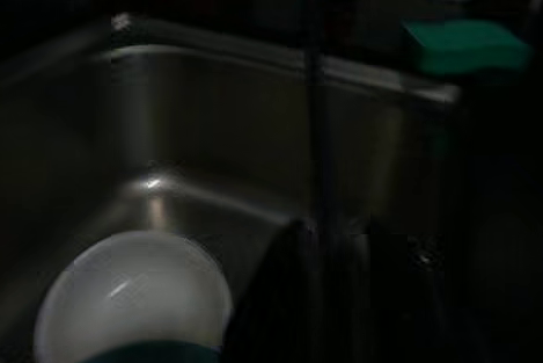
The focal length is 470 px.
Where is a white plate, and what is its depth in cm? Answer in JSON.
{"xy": [136, 287], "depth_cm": 43.2}
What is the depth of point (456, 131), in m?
0.421
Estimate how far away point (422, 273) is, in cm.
8.2
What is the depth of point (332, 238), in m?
0.106
